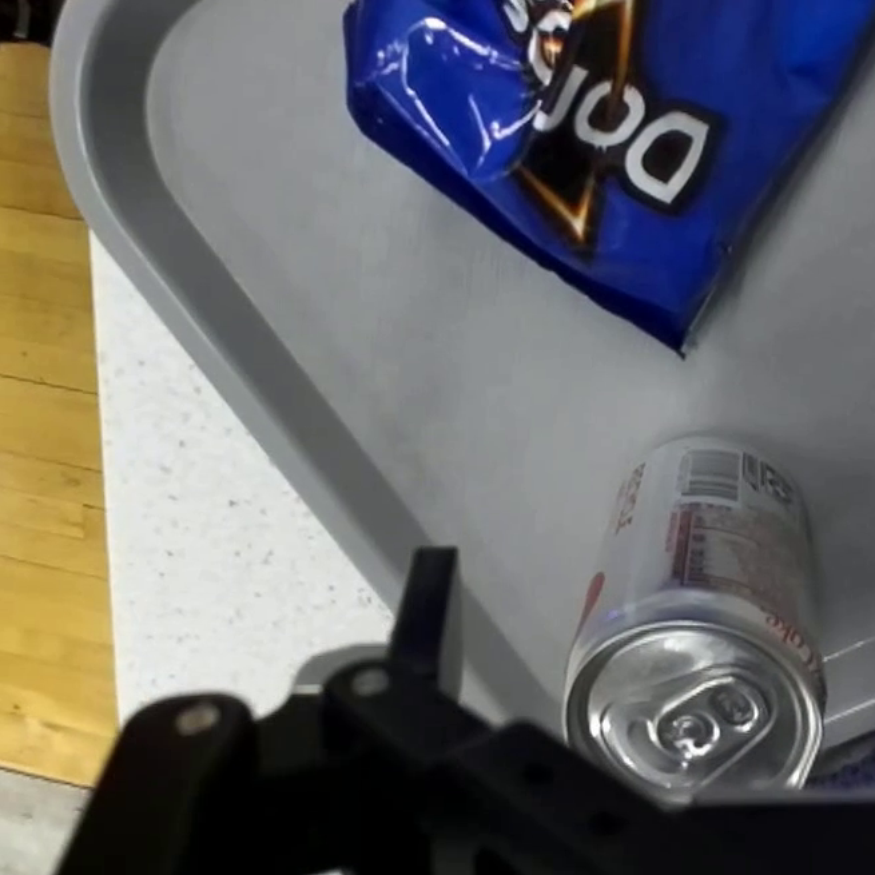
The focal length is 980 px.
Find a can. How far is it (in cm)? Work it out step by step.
Pixel: (695, 663)
Edges: (582, 609), (808, 631)
Apparent size = √((808 - 582)² + (631 - 609)²) = 227 px
Physical size ≈ 5.1 cm
Distance = focal length × physical size / apparent size = 980 × 5.1 / 227 = 22.0 cm
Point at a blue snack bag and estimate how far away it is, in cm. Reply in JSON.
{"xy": [605, 118], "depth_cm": 21.4}
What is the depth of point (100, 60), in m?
0.257
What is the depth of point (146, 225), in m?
0.281
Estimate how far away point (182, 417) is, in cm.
31.9
